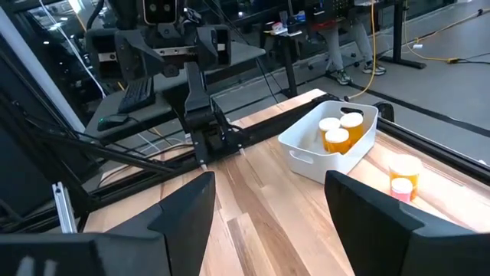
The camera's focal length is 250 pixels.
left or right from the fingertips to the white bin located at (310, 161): Right
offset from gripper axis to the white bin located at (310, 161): 10.4 cm to the right, 15.0 cm down
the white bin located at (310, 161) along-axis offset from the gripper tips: 33.0 cm
